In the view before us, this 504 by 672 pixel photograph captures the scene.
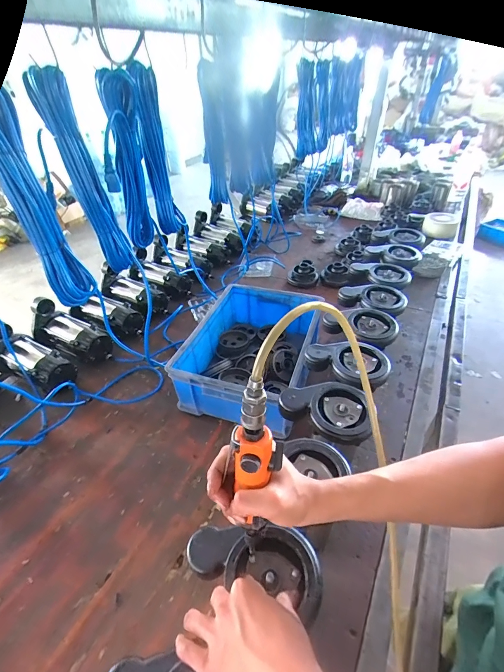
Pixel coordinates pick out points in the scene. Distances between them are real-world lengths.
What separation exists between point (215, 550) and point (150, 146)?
800 millimetres

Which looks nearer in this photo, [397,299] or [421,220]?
[397,299]

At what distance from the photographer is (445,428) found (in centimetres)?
73.3

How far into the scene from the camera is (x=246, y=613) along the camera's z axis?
0.993ft

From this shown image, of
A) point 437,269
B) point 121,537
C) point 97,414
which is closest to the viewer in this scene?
point 121,537

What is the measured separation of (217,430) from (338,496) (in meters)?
0.47

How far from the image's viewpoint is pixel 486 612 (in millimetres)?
399

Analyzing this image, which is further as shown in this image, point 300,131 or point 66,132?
point 300,131

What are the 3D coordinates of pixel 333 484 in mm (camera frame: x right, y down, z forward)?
(89, 162, 351)

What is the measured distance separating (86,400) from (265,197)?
147.2 centimetres

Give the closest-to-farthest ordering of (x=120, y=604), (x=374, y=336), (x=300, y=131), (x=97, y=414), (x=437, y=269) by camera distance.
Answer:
(x=120, y=604) < (x=374, y=336) < (x=97, y=414) < (x=437, y=269) < (x=300, y=131)

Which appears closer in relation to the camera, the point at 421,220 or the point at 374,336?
the point at 374,336

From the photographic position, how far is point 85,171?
0.58 metres

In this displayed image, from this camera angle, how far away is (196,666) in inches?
12.09

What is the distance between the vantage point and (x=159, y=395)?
847 mm

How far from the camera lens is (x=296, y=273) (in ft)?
4.06

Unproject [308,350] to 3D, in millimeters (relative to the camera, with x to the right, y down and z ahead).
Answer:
(123, 31, 701)

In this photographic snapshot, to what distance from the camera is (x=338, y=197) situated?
77.59 inches

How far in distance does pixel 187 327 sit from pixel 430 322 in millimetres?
813

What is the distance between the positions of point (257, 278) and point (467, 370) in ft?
5.09

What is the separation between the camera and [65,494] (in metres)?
0.65

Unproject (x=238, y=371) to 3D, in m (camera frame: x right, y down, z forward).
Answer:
(-0.035, 0.094, 0.840)

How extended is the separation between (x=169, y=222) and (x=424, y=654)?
970 mm
